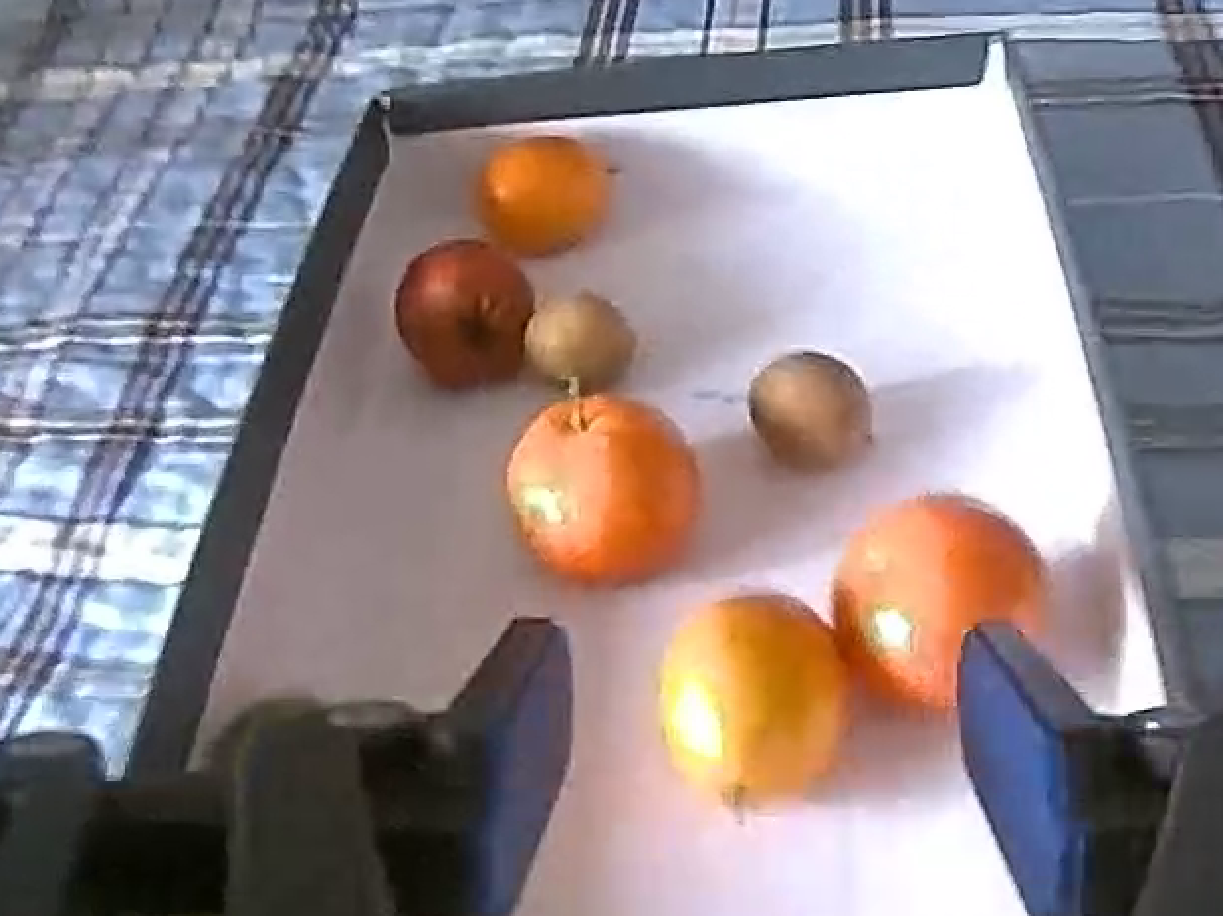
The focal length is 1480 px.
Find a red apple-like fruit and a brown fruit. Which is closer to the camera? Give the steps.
Red apple-like fruit: pixel (458, 298), depth ~ 34.6 cm
Brown fruit: pixel (811, 405), depth ~ 31.4 cm
Compare the depths: 31.4 < 34.6
Answer: brown fruit
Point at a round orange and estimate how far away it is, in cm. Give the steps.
Pixel: (942, 566)
Opposite edges: (856, 664), (1009, 522)
Size in pixels = sqrt((1009 - 856)**2 + (664 - 522)**2) = 209 px
True size ~ 3.7 cm
Distance from the camera = focal length * true size / size in pixels = 1480 * 3.7 / 209 = 26.2 cm
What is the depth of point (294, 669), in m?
0.288
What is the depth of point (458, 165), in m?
0.404
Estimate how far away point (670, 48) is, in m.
0.486
